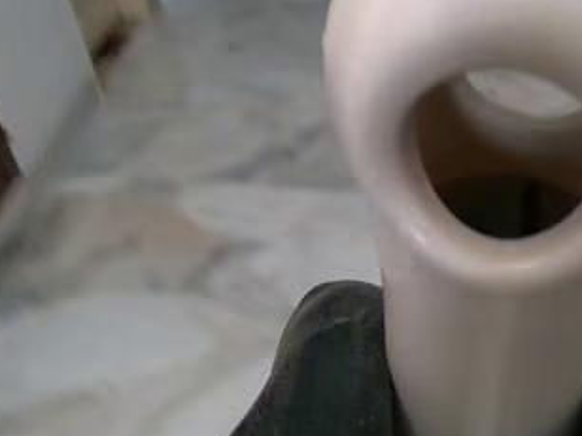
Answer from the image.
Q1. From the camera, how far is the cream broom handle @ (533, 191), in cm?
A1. 6.6 cm

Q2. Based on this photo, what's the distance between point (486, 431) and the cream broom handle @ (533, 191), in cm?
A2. 2.3 cm

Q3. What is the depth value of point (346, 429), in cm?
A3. 6.8 cm

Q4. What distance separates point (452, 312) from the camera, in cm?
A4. 6.2 cm

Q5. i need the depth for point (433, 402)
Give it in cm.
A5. 7.1 cm

